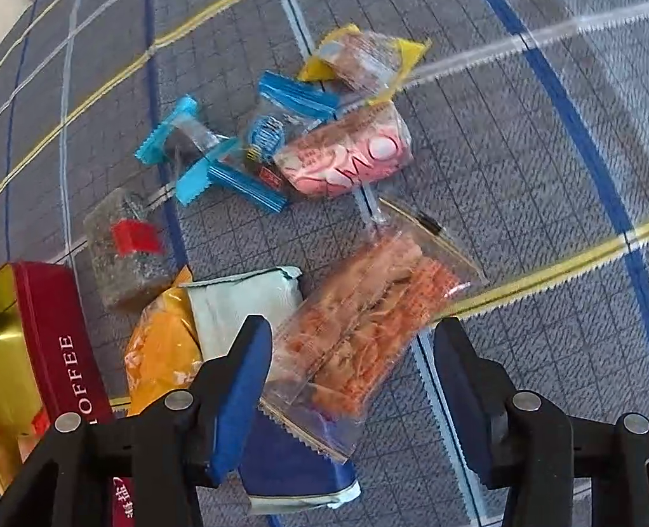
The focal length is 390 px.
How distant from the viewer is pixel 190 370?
0.574 feet

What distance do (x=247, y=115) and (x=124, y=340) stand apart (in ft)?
0.50

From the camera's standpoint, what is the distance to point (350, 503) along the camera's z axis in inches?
6.61

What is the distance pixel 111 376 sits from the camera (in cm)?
21.9

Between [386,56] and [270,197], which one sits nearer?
[386,56]

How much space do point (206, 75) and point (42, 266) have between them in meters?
0.17

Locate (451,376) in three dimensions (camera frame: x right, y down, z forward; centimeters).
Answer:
(3.1, 2.9, 9.2)

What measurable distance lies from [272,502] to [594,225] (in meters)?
0.20

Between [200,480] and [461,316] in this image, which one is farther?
[461,316]

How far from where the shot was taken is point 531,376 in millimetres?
147

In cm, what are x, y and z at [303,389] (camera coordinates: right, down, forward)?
(-0.9, 4.9, 14.7)

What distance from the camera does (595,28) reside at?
137mm

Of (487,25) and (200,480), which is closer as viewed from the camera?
(200,480)

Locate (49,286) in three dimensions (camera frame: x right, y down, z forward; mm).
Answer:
(-181, 20, 211)

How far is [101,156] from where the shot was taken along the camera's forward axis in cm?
23.3

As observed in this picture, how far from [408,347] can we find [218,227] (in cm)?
11.1

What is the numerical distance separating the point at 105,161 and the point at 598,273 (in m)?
0.29

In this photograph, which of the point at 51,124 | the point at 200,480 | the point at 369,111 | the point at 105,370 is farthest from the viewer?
the point at 51,124

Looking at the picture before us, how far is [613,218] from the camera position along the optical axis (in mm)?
137

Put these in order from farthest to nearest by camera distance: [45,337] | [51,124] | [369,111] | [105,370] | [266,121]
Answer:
[51,124]
[105,370]
[45,337]
[266,121]
[369,111]

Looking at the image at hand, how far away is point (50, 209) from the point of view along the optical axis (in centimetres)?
25.1

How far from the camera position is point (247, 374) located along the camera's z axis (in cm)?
9.4

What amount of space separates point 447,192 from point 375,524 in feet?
0.54
